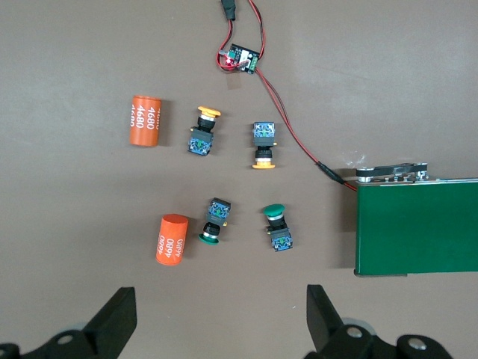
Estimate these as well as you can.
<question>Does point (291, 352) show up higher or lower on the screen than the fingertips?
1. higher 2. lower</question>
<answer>2</answer>
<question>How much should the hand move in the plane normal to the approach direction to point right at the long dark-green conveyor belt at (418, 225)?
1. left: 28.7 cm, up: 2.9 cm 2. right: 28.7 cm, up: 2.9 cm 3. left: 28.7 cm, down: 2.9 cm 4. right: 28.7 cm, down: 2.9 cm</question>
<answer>4</answer>
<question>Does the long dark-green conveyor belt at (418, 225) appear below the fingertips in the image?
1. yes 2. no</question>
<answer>2</answer>
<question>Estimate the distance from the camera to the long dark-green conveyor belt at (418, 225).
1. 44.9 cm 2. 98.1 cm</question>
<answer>1</answer>
